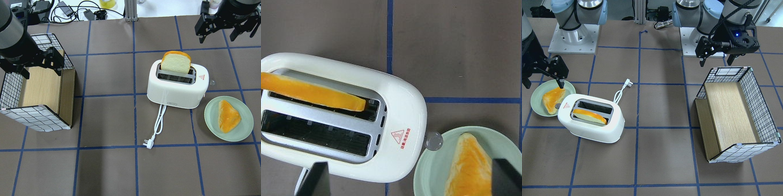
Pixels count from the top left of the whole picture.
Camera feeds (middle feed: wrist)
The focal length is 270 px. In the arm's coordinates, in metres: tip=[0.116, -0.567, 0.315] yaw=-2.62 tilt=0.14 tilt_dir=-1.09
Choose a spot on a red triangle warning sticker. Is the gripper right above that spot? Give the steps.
Red triangle warning sticker: at (399, 134)
Spot straight below the gripper: (398, 122)
Error right in the picture ≈ 0.000 m
Error up in the picture ≈ -0.015 m
Picture right, in the arm's axes = (cos(yaw), sin(yaw)) = (cos(-2.62), sin(-2.62)) = (-0.867, -0.498)
Picture up, in the arm's axes = (-sin(yaw), cos(yaw)) = (0.498, -0.867)
Move = error right × picture right + error up × picture up = 0.000 × (-0.867, -0.498) + (-0.015) × (0.498, -0.867) = (-0.007, 0.013) m
Target = tip + move = (0.116, -0.567) + (-0.007, 0.013) = (0.109, -0.554) m
Length of the move = √((-0.007)² + 0.013²) = 0.015 m
Lined up (within 0.02 m)? 0.015 < 0.02, so yes
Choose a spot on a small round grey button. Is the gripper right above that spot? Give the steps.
Small round grey button: at (433, 141)
Spot straight below the gripper: (398, 122)
Error right in the picture ≈ 0.043 m
Error up in the picture ≈ -0.028 m
Picture right, in the arm's axes = (cos(yaw), sin(yaw)) = (cos(-2.62), sin(-2.62)) = (-0.867, -0.498)
Picture up, in the arm's axes = (-sin(yaw), cos(yaw)) = (0.498, -0.867)
Move = error right × picture right + error up × picture up = 0.043 × (-0.867, -0.498) + (-0.028) × (0.498, -0.867) = (-0.051, 0.003) m
Target = tip + move = (0.116, -0.567) + (-0.051, 0.003) = (0.065, -0.564) m
Length of the move = √((-0.051)² + 0.003²) = 0.051 m
Lined up (within 0.02 m)? 0.051 ≥ 0.02, so no
